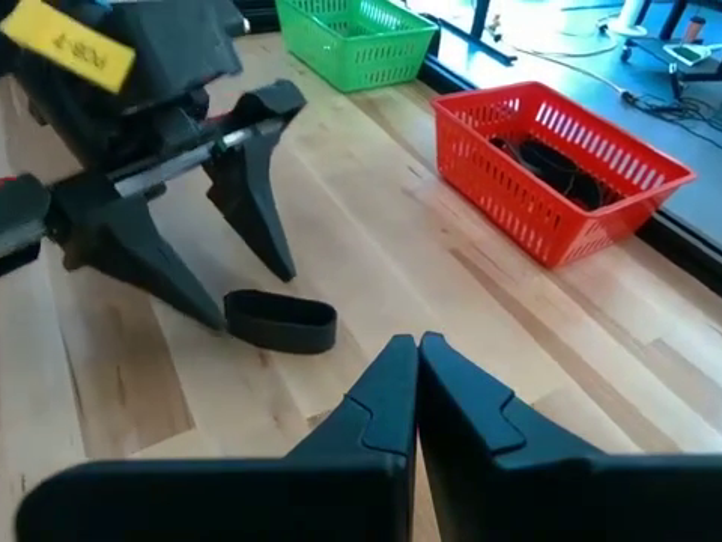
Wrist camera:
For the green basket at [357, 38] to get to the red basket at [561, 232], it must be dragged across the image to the right.
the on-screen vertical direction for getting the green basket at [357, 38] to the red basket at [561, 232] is down
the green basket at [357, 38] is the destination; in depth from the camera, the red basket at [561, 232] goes farther
